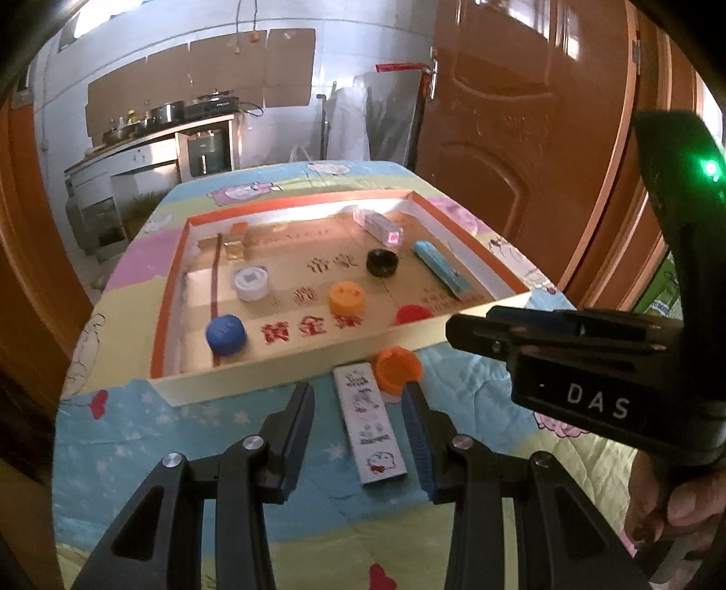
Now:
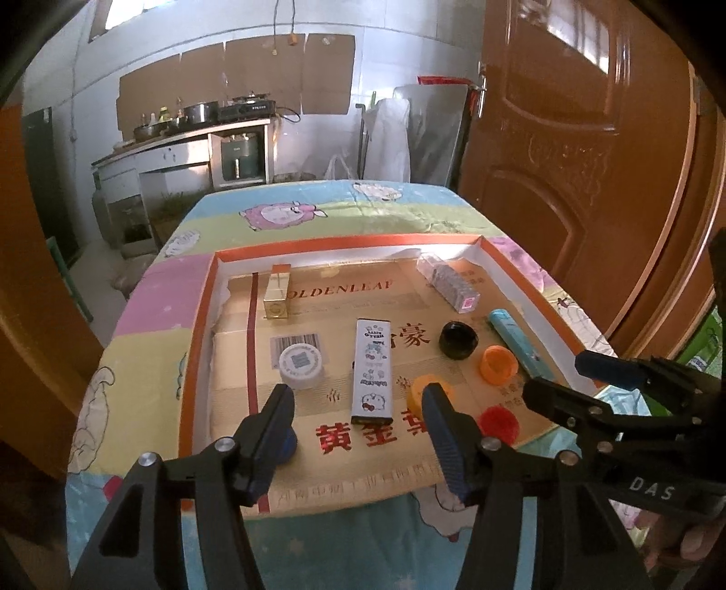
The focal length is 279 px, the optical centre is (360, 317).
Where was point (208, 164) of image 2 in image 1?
[176, 163]
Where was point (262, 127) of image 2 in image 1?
[226, 123]
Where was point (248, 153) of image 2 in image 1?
[214, 149]
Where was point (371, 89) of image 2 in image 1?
[332, 80]
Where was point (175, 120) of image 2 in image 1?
[143, 122]
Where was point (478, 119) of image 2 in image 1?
[431, 100]
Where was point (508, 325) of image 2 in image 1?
[429, 251]
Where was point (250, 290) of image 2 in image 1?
[215, 245]
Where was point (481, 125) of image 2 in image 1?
[434, 106]
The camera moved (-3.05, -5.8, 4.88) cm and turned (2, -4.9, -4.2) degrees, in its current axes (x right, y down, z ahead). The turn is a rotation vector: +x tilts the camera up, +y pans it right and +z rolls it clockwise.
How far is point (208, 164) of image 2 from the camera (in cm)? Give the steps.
Same point in image 1: (176, 163)
Lens distortion: too large to triangulate
Depth ≈ 130.7 cm
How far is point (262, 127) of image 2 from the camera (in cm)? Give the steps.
Same point in image 1: (226, 123)
Lens distortion: too large to triangulate
Depth ≈ 118.6 cm
